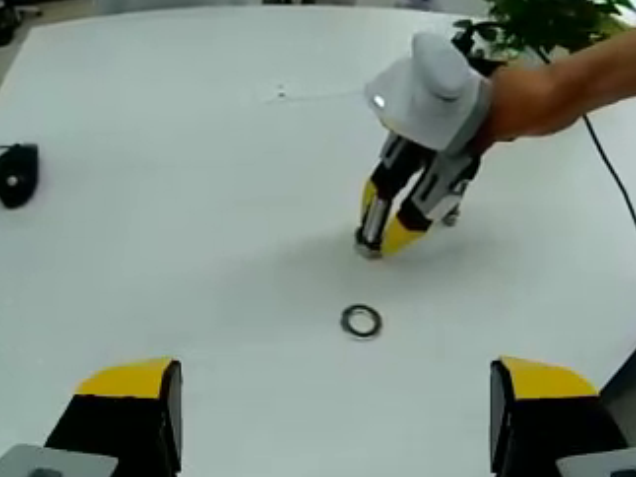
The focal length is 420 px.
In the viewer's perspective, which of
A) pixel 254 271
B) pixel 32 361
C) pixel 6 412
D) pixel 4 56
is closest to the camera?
pixel 6 412

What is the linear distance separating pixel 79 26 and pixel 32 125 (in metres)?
0.515

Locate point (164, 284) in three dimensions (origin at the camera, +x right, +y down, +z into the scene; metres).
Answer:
(-0.133, 0.043, 0.346)

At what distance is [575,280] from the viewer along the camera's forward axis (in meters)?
0.417

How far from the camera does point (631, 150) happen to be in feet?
2.417

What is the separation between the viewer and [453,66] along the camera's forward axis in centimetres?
24.4

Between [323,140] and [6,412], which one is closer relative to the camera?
[6,412]

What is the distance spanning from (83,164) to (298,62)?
1.566 feet

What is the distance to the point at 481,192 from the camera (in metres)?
0.518

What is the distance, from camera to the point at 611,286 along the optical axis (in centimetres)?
41.6

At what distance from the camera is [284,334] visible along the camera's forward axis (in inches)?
13.10

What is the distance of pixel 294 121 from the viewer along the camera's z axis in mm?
584

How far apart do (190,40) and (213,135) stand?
1.327 feet

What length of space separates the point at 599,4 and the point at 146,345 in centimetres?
109.1

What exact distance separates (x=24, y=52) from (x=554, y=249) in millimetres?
1037

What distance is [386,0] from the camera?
2.740m

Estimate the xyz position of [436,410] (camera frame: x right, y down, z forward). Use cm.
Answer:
(9.0, 13.6, 29.7)

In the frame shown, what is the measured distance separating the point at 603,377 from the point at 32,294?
53.4cm

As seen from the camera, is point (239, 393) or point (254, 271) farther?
point (254, 271)

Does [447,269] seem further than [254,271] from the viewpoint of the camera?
Yes

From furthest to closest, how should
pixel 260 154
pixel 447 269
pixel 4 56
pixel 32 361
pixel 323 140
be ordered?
pixel 4 56 → pixel 323 140 → pixel 260 154 → pixel 447 269 → pixel 32 361

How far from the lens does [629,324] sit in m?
0.374

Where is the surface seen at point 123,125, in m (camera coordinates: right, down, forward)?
(-0.271, -0.149, 0.516)
